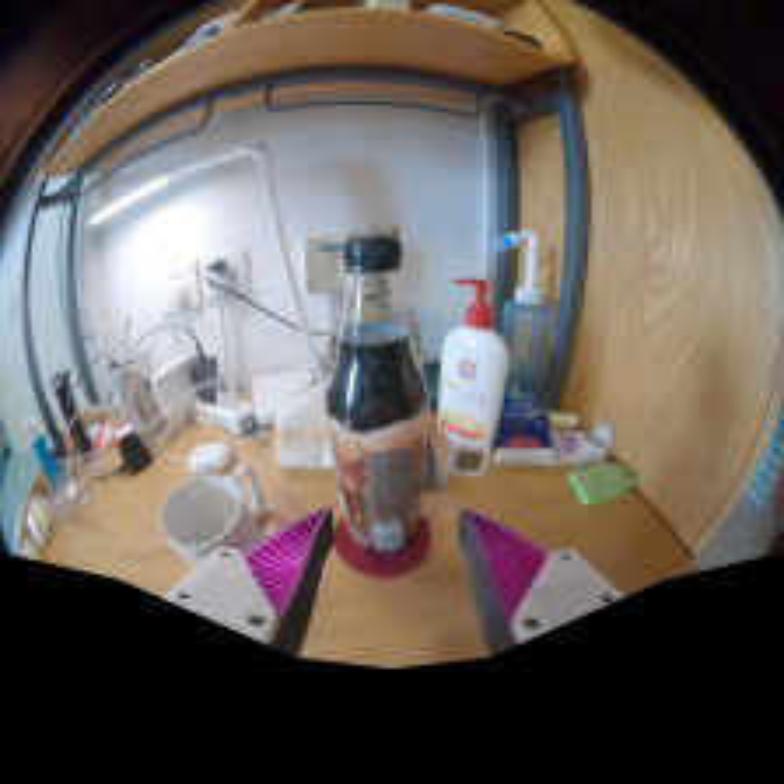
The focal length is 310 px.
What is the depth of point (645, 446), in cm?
26.2
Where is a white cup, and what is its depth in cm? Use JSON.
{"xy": [208, 512], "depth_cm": 23.3}
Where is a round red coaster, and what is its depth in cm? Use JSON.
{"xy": [383, 561], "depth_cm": 23.2}
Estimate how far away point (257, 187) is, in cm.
36.6
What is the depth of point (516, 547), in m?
0.099
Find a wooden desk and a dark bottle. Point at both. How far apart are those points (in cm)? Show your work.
Wooden desk: at (393, 614), depth ≈ 19.0 cm
Dark bottle: at (376, 393), depth ≈ 15.5 cm
Gap across the image ≈ 17.3 cm
Depth gap = 19.0 - 15.5 = 3.5 cm
Distance = sqrt(gap across the image^2 + depth gap^2) = sqrt(17.3^2 + 3.5^2) = 17.7 cm
